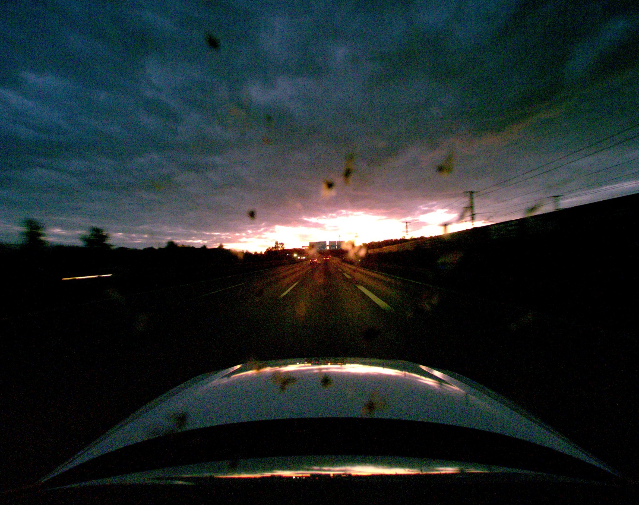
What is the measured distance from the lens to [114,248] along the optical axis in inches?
2058

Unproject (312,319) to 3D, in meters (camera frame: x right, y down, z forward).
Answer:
(-0.16, 1.64, 6.42)

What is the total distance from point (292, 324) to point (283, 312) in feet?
4.26

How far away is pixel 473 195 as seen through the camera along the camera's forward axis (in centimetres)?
5348

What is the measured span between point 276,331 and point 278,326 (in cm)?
39

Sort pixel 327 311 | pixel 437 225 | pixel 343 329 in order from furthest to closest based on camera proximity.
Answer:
pixel 437 225, pixel 327 311, pixel 343 329

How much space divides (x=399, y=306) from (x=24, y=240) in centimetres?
5217

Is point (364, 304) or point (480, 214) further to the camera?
point (480, 214)

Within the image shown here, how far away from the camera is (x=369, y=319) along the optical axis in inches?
252

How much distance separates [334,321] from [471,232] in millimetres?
38904

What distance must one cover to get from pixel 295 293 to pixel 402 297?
441 centimetres

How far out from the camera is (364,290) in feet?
39.3

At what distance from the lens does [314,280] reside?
59.1 feet

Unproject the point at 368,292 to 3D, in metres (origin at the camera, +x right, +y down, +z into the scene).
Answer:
(2.11, 1.71, 11.21)

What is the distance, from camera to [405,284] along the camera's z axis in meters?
14.2

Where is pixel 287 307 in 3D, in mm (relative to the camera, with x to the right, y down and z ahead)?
(-978, 1694, 8138)

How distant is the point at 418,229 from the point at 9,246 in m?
47.4

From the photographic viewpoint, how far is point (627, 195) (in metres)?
18.2

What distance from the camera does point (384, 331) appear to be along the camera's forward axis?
212 inches

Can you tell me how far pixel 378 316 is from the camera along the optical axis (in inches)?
260

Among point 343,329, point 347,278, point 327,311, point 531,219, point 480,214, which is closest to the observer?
point 343,329

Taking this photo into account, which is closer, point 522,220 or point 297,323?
point 297,323
